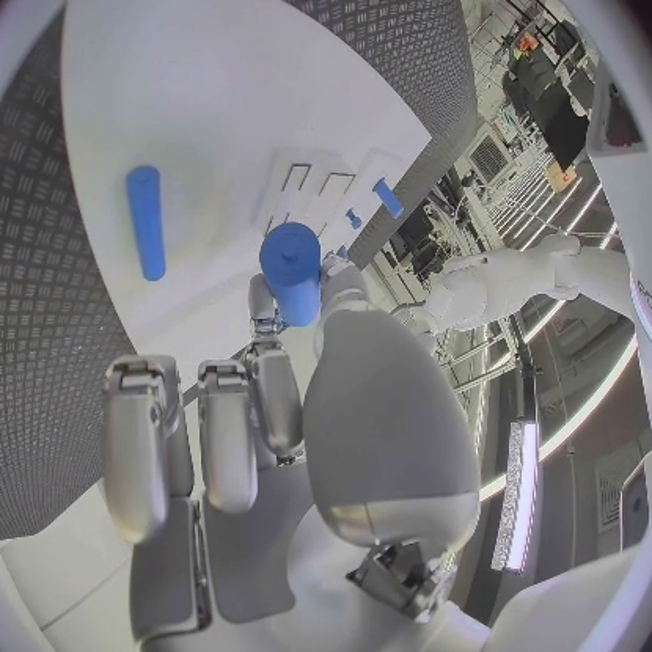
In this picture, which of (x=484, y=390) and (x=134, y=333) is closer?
(x=134, y=333)

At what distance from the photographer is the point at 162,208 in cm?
8.3

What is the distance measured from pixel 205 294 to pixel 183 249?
6.3 cm

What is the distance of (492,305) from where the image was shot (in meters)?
0.32

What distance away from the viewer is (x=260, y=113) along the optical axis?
0.283 feet

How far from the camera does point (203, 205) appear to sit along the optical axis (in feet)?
0.34

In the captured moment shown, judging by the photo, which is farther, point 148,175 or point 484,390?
point 484,390

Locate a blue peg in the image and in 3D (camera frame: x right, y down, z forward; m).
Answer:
[145, 220], at (-0.076, -0.037, 0.067)

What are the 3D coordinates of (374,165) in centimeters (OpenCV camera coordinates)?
(5.8, -14.9, 22.0)

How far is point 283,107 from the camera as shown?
9.3 cm

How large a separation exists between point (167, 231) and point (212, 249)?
0.140ft

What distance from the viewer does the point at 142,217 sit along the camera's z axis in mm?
65

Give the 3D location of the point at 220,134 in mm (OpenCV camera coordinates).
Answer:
(-49, -75, 80)

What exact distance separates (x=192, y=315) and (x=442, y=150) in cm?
48.3

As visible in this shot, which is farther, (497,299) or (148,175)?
(497,299)

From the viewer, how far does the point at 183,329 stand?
18.0 centimetres

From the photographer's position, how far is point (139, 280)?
0.326 feet

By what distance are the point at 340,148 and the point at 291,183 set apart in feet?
0.19
